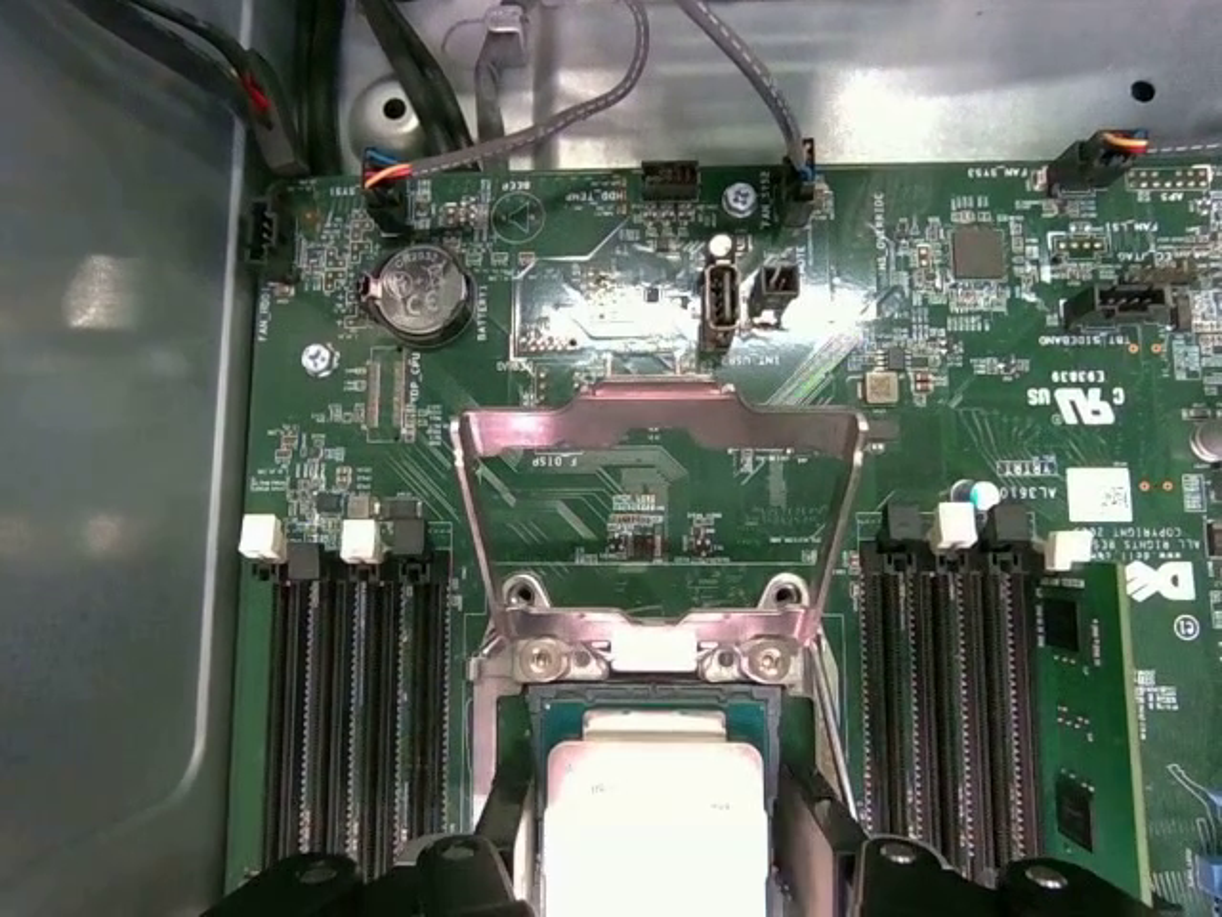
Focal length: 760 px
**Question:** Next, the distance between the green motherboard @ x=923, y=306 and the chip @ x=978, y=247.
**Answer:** About 1.8 centimetres

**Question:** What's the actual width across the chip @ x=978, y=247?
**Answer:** About 1.1 centimetres

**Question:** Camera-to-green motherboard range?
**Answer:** About 16.5 centimetres

